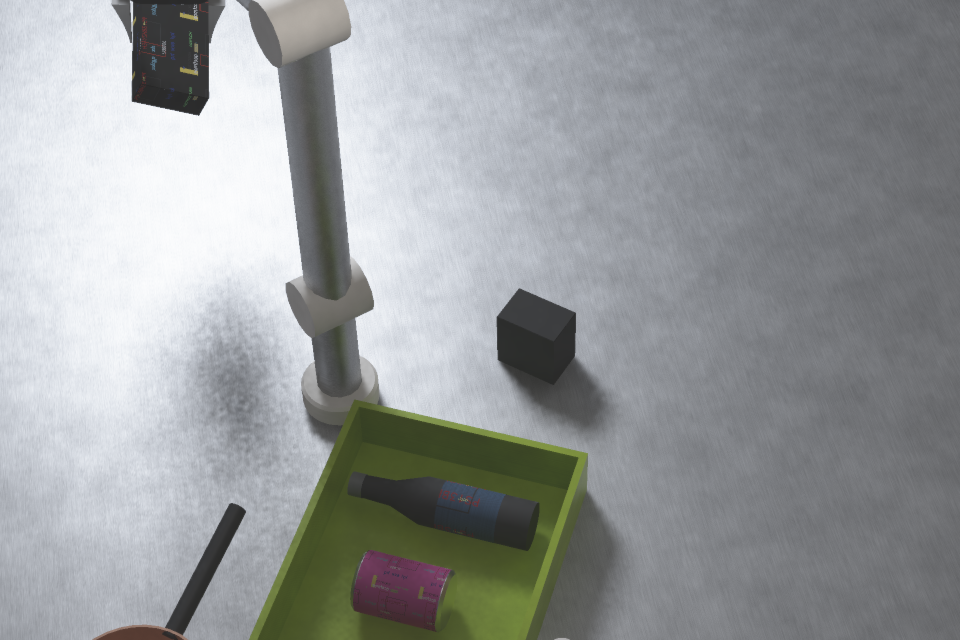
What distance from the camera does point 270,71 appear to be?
2.988 meters

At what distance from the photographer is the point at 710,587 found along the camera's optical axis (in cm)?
237.9

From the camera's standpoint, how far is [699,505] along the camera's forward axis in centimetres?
245.7

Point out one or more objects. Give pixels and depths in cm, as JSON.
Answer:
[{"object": "box", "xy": [536, 336], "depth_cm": 253.0}]

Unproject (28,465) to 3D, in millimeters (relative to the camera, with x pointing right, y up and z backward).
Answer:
(-569, -183, -2518)

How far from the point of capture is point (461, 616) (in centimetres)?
235.6

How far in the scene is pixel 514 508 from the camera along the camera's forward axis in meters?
2.383

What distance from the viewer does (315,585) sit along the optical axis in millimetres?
2389

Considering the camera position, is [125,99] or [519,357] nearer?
[519,357]

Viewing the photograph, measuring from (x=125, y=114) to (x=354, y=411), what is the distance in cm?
72.2

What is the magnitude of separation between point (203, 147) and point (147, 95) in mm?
364

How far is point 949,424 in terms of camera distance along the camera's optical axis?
2.530 m

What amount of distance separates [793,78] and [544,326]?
674 mm

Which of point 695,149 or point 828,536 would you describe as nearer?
point 828,536

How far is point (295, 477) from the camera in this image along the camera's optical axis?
98.32 inches

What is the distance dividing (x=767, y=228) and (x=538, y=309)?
397 mm

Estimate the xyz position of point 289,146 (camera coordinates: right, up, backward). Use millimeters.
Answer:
(-211, 192, -2213)

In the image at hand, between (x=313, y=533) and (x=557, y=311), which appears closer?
(x=313, y=533)
